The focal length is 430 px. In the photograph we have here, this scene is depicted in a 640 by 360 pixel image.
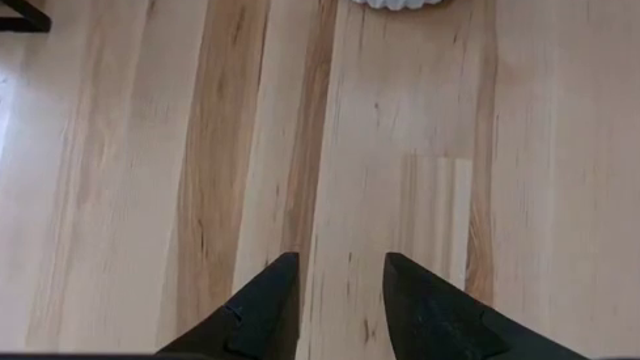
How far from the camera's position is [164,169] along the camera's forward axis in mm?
269

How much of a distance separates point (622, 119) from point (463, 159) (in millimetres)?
88

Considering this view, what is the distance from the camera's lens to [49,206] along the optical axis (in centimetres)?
27.5

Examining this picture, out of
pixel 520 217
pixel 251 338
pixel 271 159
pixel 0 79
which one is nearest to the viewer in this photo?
pixel 251 338

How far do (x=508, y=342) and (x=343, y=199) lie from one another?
0.624ft

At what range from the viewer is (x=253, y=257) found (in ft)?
0.824

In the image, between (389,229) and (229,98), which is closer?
(389,229)

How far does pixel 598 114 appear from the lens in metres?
0.242

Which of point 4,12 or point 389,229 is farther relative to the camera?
point 4,12

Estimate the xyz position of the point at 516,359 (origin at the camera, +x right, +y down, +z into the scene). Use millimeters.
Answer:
(27, 24, 57)

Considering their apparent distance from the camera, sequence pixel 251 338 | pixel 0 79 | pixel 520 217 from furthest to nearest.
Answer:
pixel 0 79
pixel 520 217
pixel 251 338

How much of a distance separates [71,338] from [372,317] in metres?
0.188

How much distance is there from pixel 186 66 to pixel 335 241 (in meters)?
0.152

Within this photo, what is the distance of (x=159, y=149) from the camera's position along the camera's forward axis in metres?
0.272

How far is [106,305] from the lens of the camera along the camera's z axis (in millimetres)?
257

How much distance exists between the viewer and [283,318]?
73 millimetres

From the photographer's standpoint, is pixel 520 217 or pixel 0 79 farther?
pixel 0 79

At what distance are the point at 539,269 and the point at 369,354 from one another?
0.104 m

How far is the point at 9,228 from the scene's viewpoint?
0.902ft

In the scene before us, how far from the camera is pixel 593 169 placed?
0.237 meters

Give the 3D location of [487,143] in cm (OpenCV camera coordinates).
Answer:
(9.6, -2.1, 24.7)

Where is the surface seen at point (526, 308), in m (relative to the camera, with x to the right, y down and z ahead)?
(0.112, 0.069, 0.227)

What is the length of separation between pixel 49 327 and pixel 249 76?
0.671 feet
